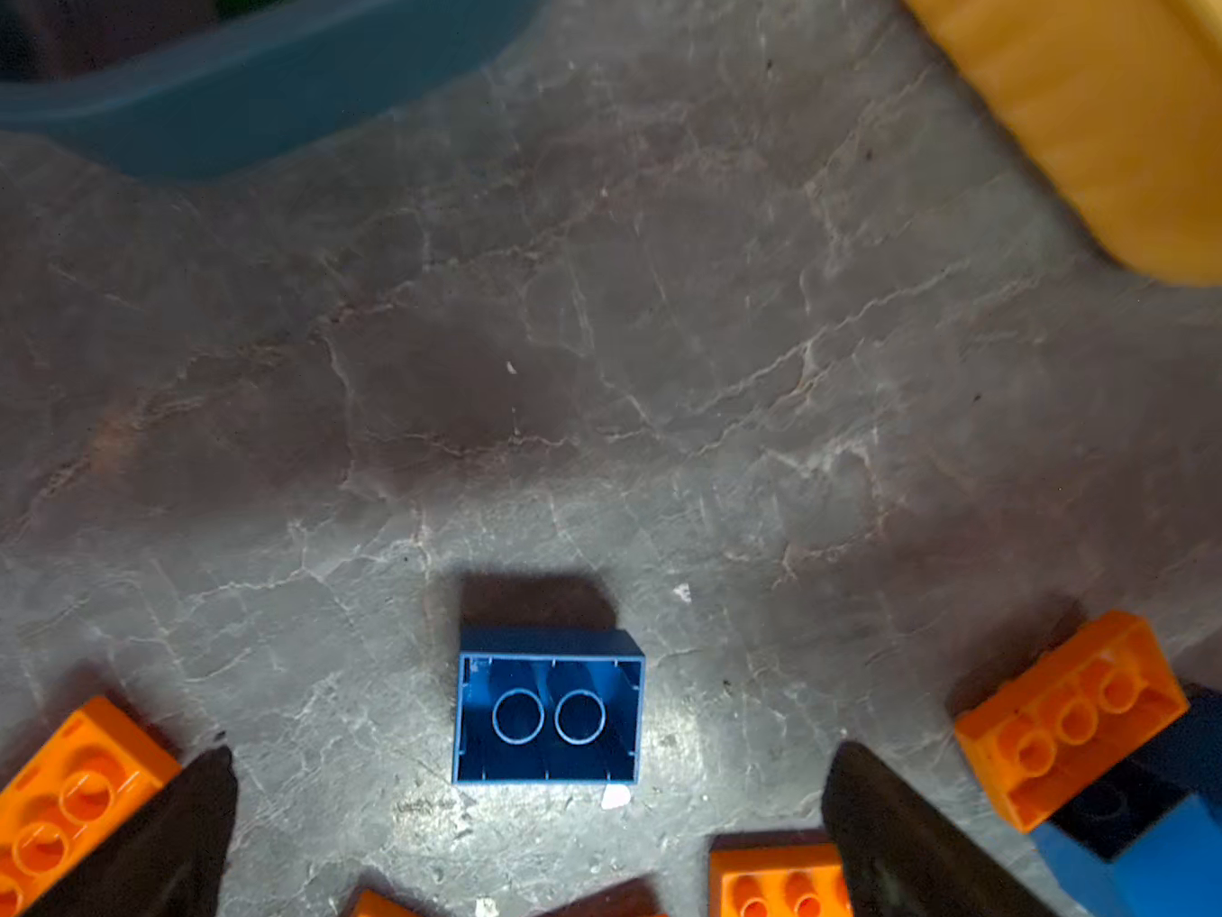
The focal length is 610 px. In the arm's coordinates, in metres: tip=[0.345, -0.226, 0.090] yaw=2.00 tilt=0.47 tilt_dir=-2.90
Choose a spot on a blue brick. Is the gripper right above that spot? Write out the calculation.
Blue brick: pixel (551, 688)
Spot straight below the gripper: (501, 642)
Error right in the picture ≈ 0.013 m
Error up in the picture ≈ -0.012 m
Picture right, in the arm's axes = (cos(yaw), sin(yaw)) = (cos(2.00), sin(2.00)) = (-0.416, 0.909)
Picture up, in the arm's axes = (-sin(yaw), cos(yaw)) = (-0.909, -0.416)
Move = error right · picture right + error up · picture up = 0.013 · (-0.416, 0.909) + (-0.012) · (-0.909, -0.416) = (0.006, 0.017) m
Goal = tip + move = (0.345, -0.226) + (0.006, 0.017) = (0.351, -0.209) m
Distance to move = √(0.006² + 0.017²) = 0.018 m
Lined up (within 0.02 m)? 0.018 < 0.02, so yes
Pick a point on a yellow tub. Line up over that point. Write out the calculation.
Yellow tub: pixel (1177, 38)
Spot straight below the gripper: (501, 642)
Error right in the picture ≈ 0.141 m
Error up in the picture ≈ 0.128 m
Picture right, in the arm's axes = (cos(yaw), sin(yaw)) = (cos(2.00), sin(2.00)) = (-0.416, 0.909)
Picture up, in the arm's axes = (-sin(yaw), cos(yaw)) = (-0.909, -0.416)
Move = error right · picture right + error up · picture up = 0.141 · (-0.416, 0.909) + 0.128 · (-0.909, -0.416) = (-0.175, 0.075) m
Goal = tip + move = (0.345, -0.226) + (-0.175, 0.075) = (0.170, -0.151) m
Distance to move = √((-0.175)² + 0.075²) = 0.190 m
Lined up already (within 0.02 m)? 0.190 ≥ 0.02, so no
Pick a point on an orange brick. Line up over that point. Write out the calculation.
Orange brick: pixel (1098, 695)
Spot straight below the gripper: (501, 642)
Error right in the picture ≈ 0.179 m
Error up in the picture ≈ -0.024 m
Picture right, in the arm's axes = (cos(yaw), sin(yaw)) = (cos(2.00), sin(2.00)) = (-0.416, 0.909)
Picture up, in the arm's axes = (-sin(yaw), cos(yaw)) = (-0.909, -0.416)
Move = error right · picture right + error up · picture up = 0.179 · (-0.416, 0.909) + (-0.024) · (-0.909, -0.416) = (-0.053, 0.173) m
Goal = tip + move = (0.345, -0.226) + (-0.053, 0.173) = (0.292, -0.053) m
Distance to move = √((-0.053)² + 0.173²) = 0.181 m
Lined up already (within 0.02 m)? 0.181 ≥ 0.02, so no
